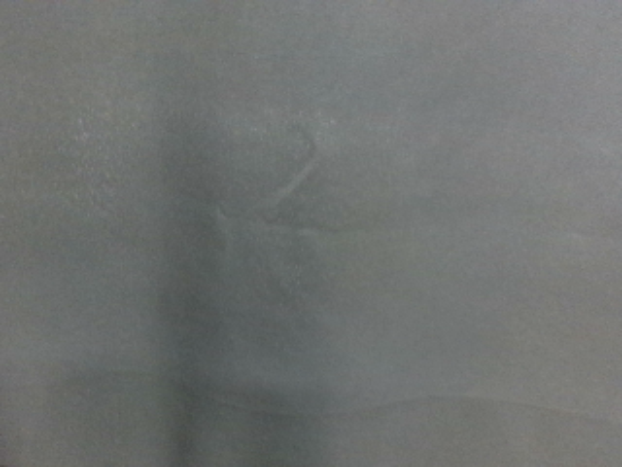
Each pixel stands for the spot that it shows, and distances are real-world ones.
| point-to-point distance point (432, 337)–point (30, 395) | 263 millimetres |
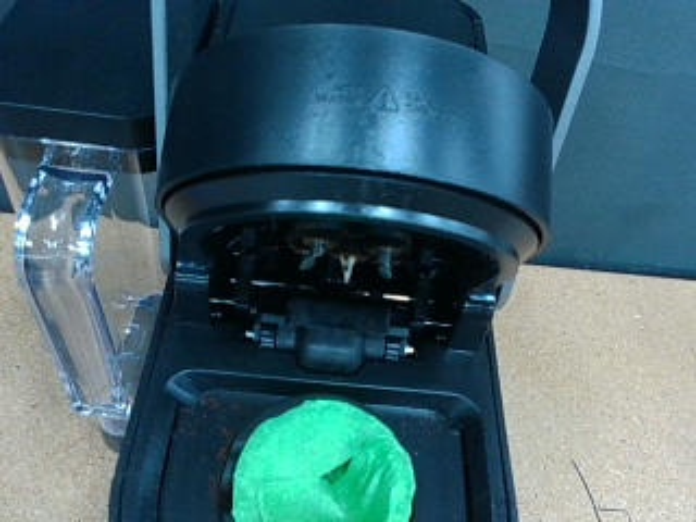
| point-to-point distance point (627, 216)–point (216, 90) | 553 millimetres |
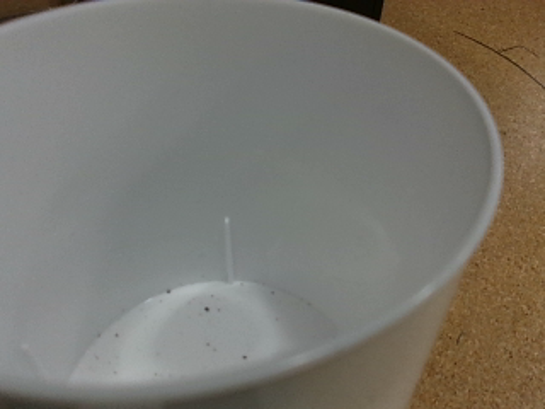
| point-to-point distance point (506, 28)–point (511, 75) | 68 millimetres |
